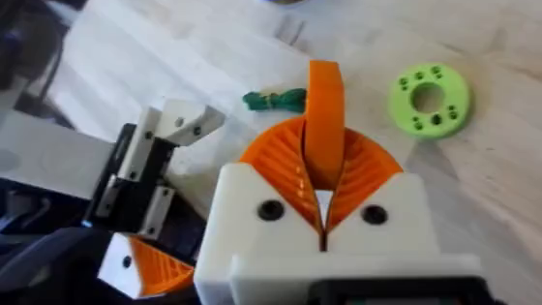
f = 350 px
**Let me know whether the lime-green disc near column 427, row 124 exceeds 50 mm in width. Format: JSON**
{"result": true}

